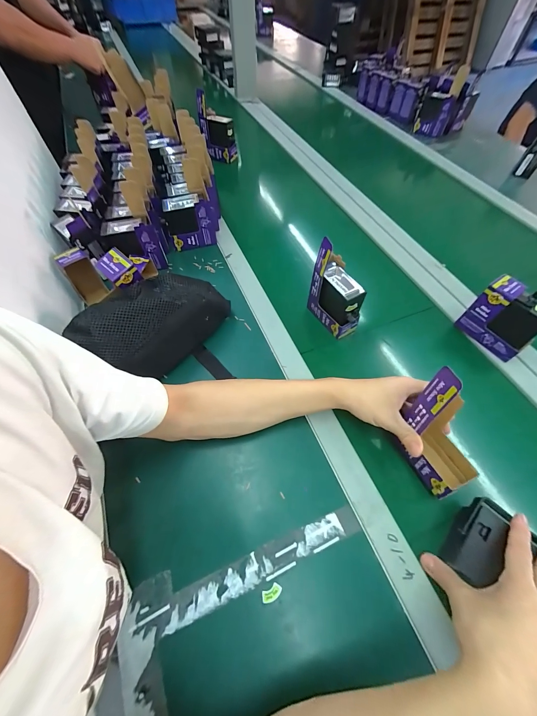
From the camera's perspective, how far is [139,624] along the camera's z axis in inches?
11.94

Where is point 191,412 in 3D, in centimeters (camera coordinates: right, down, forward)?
(-10.1, 7.1, 36.3)

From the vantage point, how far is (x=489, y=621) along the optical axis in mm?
244

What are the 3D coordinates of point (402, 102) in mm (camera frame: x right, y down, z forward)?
(490, -932, 1006)

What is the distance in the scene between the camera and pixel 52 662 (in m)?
0.170

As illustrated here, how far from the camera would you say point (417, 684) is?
23.1 centimetres

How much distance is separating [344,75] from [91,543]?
6.033 ft

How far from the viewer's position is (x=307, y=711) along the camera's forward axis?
23.7 centimetres

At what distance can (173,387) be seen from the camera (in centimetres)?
37.2

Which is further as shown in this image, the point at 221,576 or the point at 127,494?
the point at 127,494

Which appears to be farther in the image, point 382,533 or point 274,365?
point 274,365

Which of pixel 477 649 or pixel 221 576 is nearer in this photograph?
pixel 477 649

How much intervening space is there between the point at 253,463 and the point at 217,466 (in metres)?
0.052

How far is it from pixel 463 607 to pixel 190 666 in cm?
28.2

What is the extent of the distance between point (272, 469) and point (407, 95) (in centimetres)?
134.5

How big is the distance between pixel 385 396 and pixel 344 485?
0.131 m

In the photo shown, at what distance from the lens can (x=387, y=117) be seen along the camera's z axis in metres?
1.068

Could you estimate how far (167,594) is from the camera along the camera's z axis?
12.44 inches

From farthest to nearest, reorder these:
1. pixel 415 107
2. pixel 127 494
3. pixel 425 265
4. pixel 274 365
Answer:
pixel 415 107 → pixel 425 265 → pixel 274 365 → pixel 127 494

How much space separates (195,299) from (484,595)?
19.74 inches

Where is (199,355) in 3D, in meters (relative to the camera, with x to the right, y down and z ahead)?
(-0.121, -0.005, 0.481)

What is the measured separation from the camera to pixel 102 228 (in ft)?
1.799

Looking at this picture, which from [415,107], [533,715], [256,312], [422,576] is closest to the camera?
[533,715]
